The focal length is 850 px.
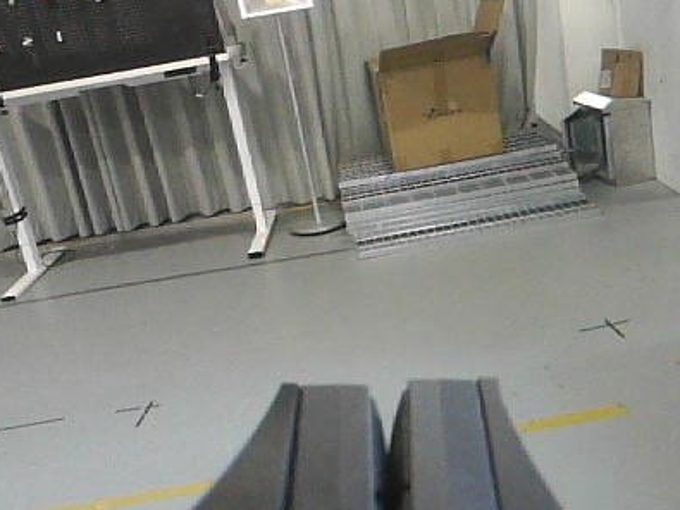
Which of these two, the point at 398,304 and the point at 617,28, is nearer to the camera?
the point at 398,304

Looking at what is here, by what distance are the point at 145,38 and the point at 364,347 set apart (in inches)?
64.04

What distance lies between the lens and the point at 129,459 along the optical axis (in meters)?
2.153

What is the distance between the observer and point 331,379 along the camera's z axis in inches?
91.01

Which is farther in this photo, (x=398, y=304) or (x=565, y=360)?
(x=398, y=304)

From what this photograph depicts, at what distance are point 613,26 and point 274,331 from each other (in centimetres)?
224.3

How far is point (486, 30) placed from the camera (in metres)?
3.635

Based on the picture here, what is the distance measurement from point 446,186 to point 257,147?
1093 millimetres

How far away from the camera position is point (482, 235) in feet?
10.886

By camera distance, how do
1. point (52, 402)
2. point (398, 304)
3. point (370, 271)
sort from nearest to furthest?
point (52, 402) < point (398, 304) < point (370, 271)

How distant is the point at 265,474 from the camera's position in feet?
0.315

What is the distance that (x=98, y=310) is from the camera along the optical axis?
328.8 cm

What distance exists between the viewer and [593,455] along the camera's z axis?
1778 millimetres

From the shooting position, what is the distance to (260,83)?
4.087 meters

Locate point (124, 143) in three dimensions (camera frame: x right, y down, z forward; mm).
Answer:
(-1037, -539, 4162)

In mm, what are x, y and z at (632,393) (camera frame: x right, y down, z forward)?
(689, 326, 1984)

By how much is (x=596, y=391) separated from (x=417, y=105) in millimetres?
1827

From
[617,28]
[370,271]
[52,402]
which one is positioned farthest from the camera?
[617,28]

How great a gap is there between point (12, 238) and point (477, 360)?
2886mm

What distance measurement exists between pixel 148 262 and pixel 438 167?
1335 millimetres

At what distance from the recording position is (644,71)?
3.516 meters

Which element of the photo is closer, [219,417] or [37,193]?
[219,417]

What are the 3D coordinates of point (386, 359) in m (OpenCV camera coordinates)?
(0.132, 0.296, 2.416)
